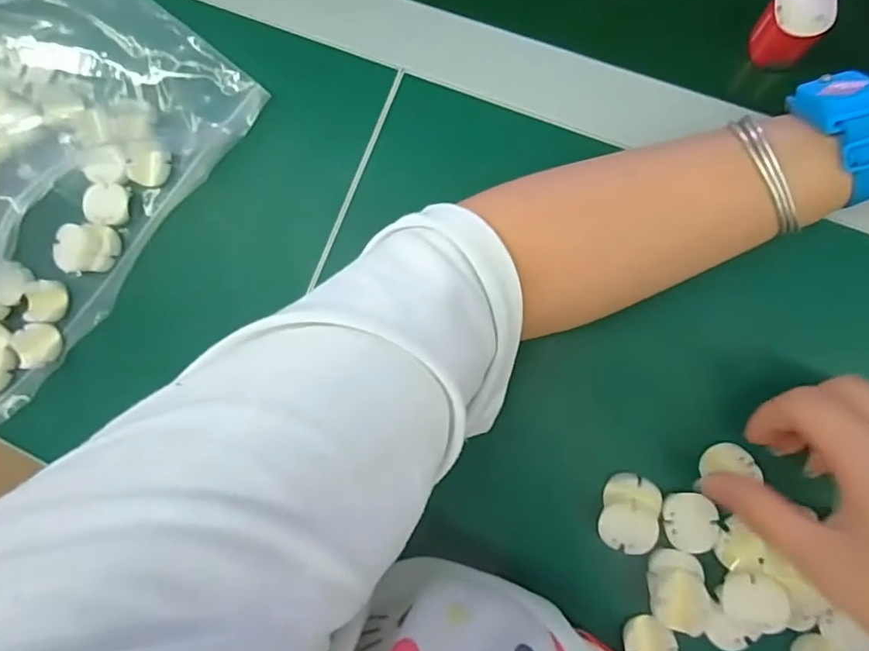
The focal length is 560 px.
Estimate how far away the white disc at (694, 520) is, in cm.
27.1
